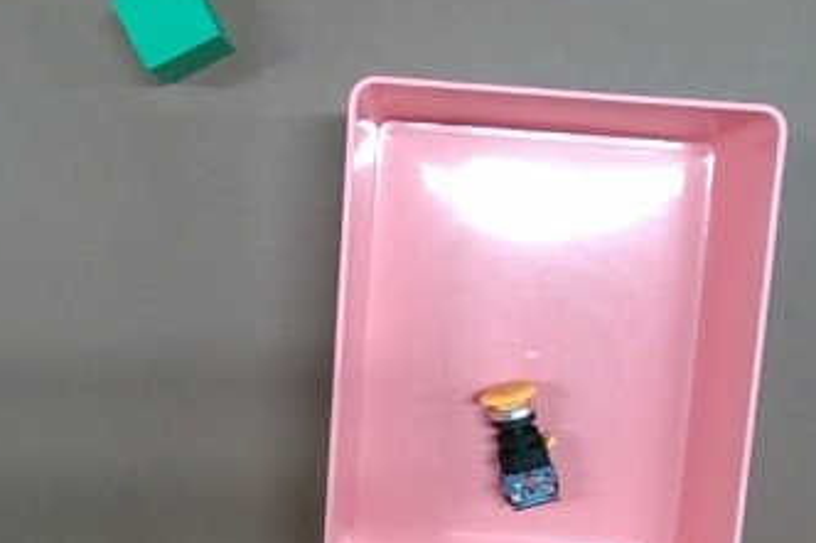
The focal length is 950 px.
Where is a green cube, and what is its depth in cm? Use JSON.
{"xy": [168, 15], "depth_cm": 55.5}
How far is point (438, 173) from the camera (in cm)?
61.4
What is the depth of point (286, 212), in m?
0.62
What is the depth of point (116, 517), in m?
0.65
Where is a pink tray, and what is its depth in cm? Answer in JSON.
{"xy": [571, 242], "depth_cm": 61.9}
